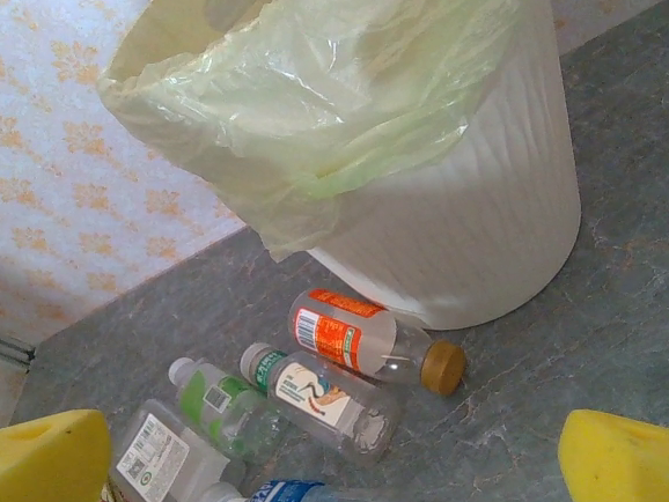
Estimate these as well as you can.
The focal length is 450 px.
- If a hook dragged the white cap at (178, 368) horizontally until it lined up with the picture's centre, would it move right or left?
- right
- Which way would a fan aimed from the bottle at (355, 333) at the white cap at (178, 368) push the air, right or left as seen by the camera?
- left
